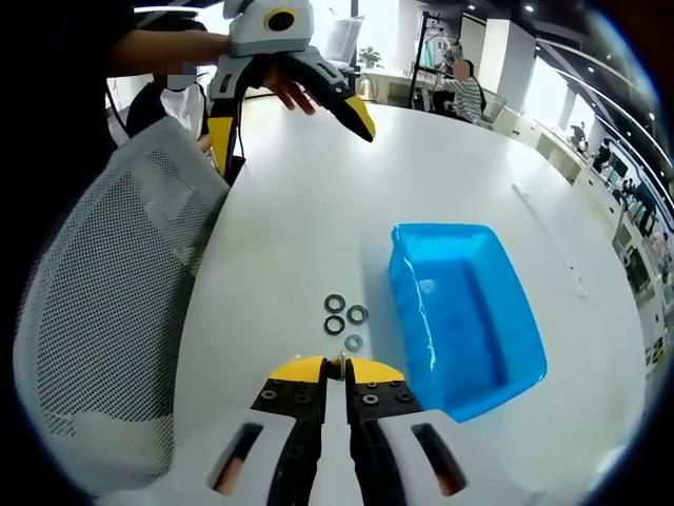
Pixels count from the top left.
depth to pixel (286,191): 0.30 metres
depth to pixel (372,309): 0.20 metres
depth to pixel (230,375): 0.16 metres
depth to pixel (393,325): 0.19 metres
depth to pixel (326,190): 0.31 metres
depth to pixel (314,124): 0.48 metres
